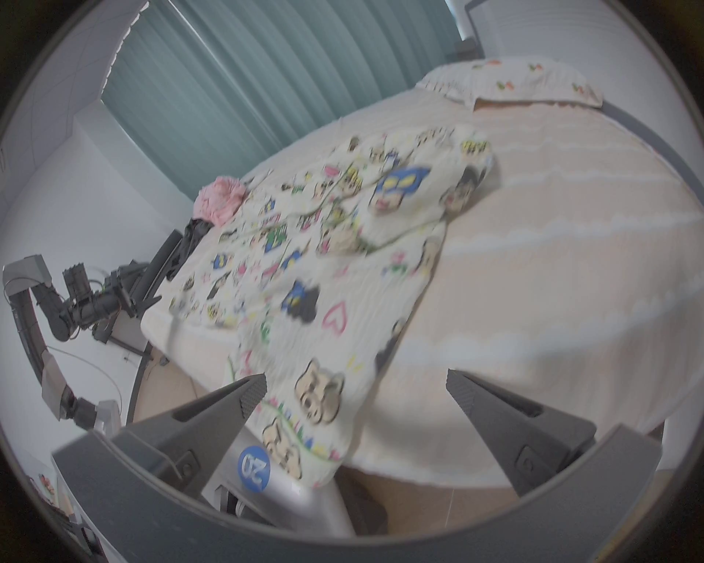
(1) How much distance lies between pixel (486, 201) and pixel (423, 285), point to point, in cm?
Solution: 10.5 centimetres.
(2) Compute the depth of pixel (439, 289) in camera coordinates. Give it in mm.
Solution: 121 millimetres.
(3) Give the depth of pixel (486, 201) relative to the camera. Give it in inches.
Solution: 5.5 inches.
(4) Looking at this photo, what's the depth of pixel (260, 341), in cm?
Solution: 15.9 centimetres.
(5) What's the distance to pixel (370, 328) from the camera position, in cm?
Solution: 11.7 centimetres.
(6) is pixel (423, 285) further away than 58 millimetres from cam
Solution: Yes.
